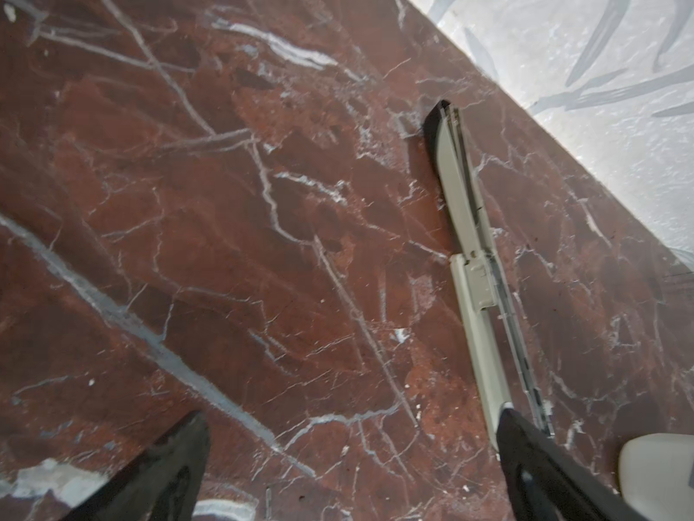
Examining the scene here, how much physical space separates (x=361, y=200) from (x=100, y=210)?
0.160m

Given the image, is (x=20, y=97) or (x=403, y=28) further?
(x=403, y=28)

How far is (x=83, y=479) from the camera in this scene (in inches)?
4.86

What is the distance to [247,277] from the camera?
0.175 m

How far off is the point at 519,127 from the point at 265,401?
43.7cm

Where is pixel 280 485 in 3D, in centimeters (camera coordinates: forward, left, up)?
(15.6, 3.5, -11.1)

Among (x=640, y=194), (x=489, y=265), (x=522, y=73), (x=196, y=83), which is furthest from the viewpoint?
(x=640, y=194)

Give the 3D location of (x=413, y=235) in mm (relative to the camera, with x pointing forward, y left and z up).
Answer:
(248, -57, 20)

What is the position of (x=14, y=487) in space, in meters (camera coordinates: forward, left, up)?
(0.115, 0.127, -0.081)

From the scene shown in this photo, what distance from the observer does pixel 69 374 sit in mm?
130

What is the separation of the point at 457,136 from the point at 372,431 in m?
0.237

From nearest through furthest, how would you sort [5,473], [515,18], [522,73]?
[5,473] → [515,18] → [522,73]

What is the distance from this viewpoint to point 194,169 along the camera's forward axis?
178 mm

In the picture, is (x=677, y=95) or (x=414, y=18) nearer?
(x=414, y=18)

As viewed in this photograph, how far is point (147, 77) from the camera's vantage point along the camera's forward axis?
17.9 cm

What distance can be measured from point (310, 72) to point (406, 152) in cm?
10.3

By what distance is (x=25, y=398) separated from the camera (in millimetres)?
122

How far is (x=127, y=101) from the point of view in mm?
170

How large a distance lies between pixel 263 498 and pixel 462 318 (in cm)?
18.5

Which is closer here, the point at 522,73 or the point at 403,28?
the point at 403,28

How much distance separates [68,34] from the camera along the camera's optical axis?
0.164 metres

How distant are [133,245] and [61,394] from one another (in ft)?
0.219

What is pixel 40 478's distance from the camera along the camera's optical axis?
11.8 centimetres
